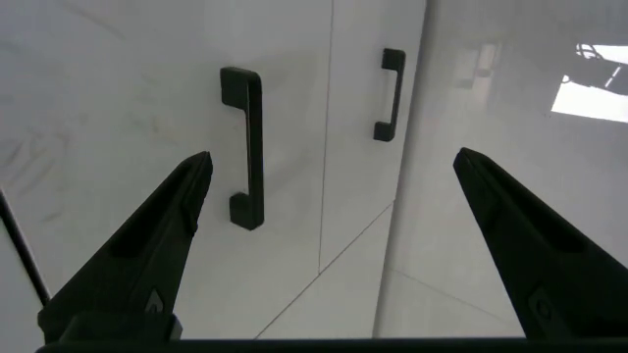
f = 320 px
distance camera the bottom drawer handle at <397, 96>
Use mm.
around 341mm

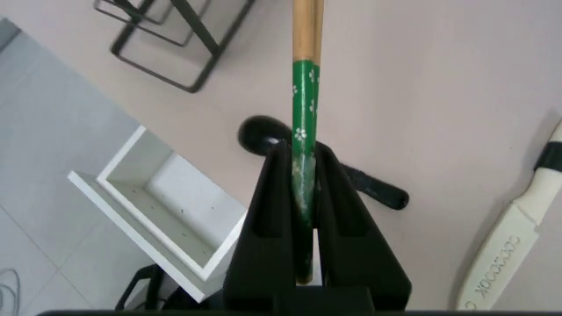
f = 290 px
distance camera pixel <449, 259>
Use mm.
around 231mm

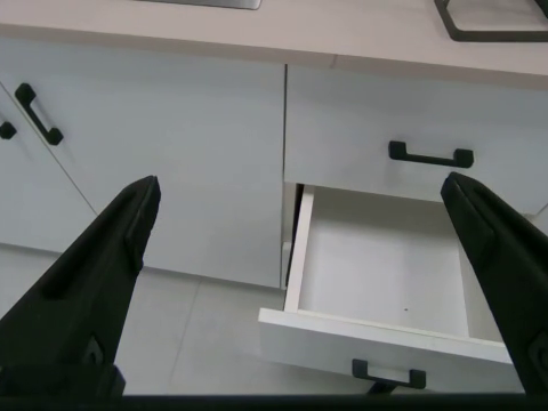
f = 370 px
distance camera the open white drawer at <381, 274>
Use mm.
around 635mm

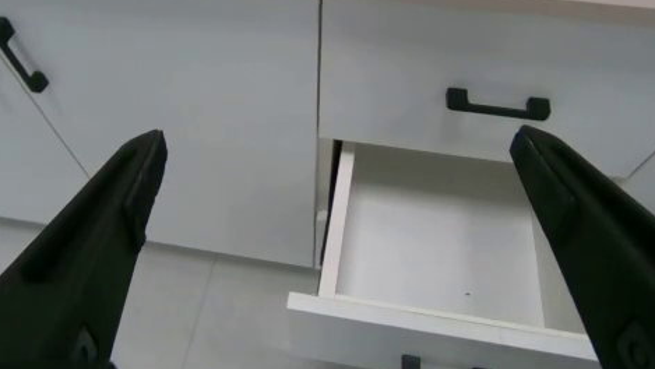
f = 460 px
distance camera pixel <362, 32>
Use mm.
around 405mm

